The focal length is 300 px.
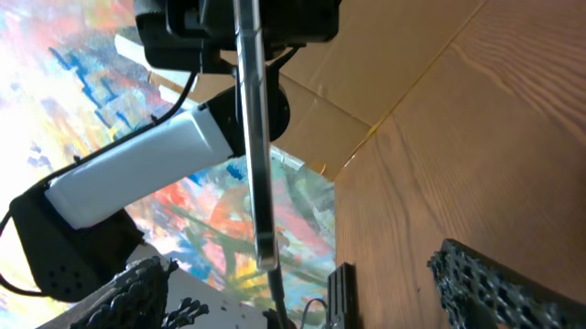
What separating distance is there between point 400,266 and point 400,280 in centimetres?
2.2

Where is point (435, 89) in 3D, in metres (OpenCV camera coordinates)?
(0.310, -0.158, 0.632)

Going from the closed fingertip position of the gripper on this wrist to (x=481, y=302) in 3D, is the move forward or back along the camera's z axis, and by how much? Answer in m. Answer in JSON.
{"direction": "back", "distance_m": 0.032}

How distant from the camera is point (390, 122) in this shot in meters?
0.749

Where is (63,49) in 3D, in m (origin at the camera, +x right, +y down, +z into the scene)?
(-0.621, -0.311, 0.807)

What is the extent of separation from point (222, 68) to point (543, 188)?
0.359 metres

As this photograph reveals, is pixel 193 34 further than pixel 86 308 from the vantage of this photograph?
Yes

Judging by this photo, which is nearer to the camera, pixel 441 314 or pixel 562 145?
pixel 441 314

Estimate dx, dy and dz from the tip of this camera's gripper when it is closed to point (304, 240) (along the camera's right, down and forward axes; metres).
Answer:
(0.053, 0.255, 1.012)

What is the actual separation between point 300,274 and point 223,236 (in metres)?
0.352

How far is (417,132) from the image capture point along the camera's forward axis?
2.008 ft

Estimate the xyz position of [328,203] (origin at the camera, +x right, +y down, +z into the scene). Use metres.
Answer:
(0.128, 0.135, 0.998)

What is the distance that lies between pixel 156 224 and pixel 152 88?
57.6cm

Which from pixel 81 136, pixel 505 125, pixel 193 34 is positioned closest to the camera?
pixel 193 34

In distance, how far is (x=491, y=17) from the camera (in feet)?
1.878

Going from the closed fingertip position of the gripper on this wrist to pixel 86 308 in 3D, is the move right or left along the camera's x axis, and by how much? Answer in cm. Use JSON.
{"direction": "left", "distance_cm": 4.4}

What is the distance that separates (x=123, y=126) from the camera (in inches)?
36.09

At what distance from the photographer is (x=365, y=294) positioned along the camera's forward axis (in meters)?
0.502

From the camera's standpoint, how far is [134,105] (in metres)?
0.874

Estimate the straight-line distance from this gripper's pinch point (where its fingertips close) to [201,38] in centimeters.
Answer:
15.1

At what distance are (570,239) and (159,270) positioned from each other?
1.158 feet

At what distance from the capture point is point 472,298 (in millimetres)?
65

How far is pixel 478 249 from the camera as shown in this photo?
1.160 ft

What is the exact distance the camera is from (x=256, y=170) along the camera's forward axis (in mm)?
93

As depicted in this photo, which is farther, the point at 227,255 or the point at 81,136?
the point at 227,255

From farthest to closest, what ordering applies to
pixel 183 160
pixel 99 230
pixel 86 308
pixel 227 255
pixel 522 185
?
pixel 227 255 > pixel 522 185 > pixel 99 230 > pixel 183 160 > pixel 86 308

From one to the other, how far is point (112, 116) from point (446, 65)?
36.30 inches
